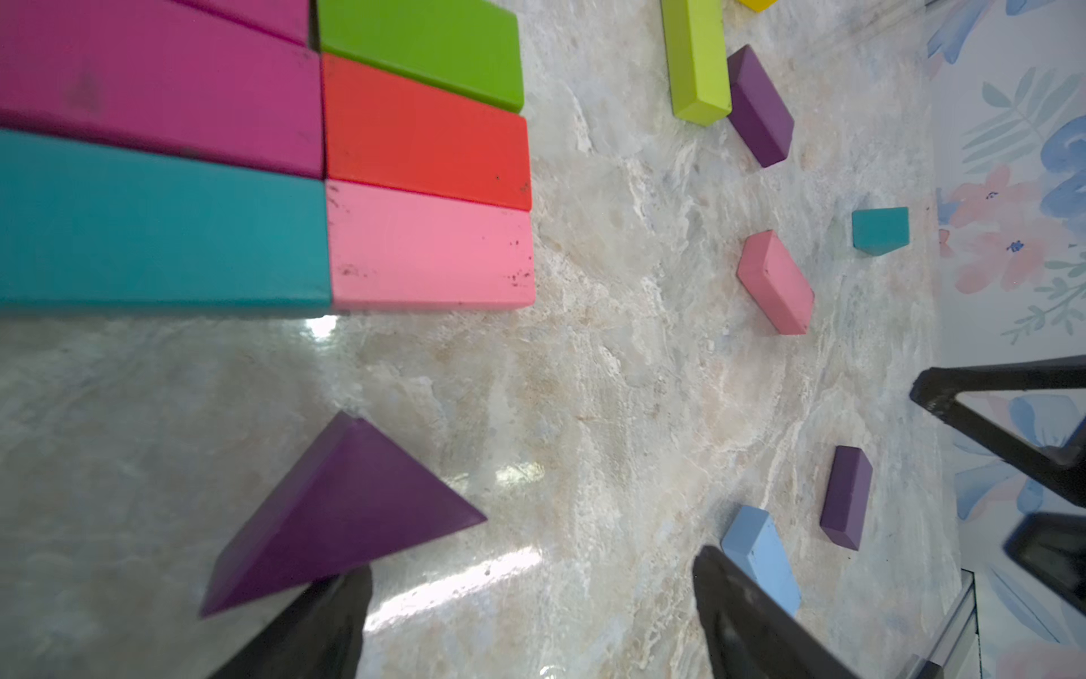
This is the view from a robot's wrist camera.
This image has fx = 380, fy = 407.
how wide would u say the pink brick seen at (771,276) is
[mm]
32 millimetres
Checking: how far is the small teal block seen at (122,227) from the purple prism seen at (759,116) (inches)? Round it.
11 inches
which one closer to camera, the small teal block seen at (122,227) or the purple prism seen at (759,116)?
the small teal block
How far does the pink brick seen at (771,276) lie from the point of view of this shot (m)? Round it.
0.21 metres
